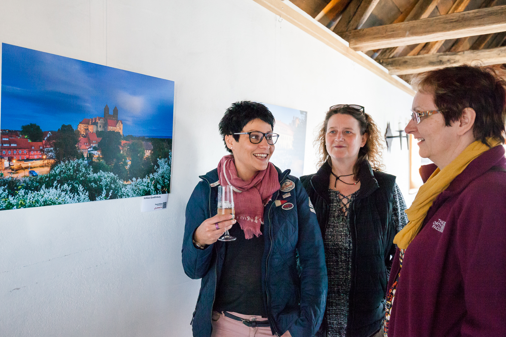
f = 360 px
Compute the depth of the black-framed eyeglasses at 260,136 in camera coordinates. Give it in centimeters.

130.7 centimeters.

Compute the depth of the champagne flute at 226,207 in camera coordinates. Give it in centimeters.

110.4 centimeters.

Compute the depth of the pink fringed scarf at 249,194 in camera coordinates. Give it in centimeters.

128.8 centimeters.

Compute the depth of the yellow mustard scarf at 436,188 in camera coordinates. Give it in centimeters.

95.0 centimeters.

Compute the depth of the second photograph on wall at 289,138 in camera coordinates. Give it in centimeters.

217.8 centimeters.

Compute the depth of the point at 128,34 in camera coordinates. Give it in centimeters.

129.8 centimeters.

